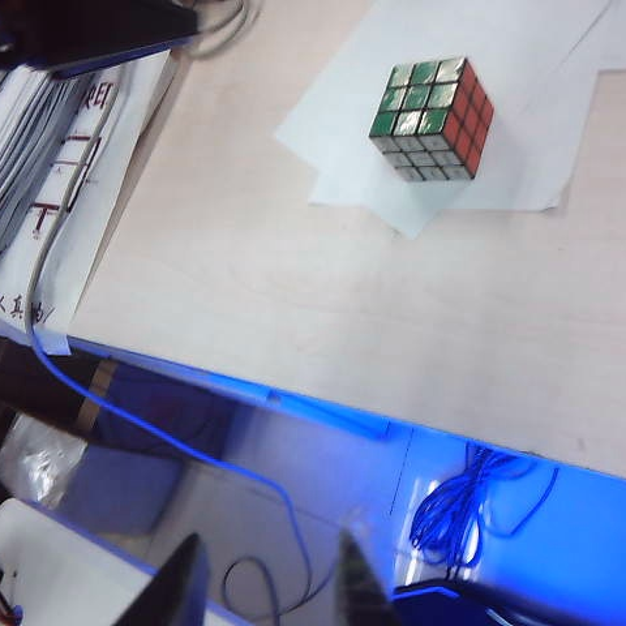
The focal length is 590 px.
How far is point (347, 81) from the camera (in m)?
0.532
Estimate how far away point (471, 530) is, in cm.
109.2
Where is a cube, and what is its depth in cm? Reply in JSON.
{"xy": [429, 129], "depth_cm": 38.1}
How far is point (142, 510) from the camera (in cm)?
149.5
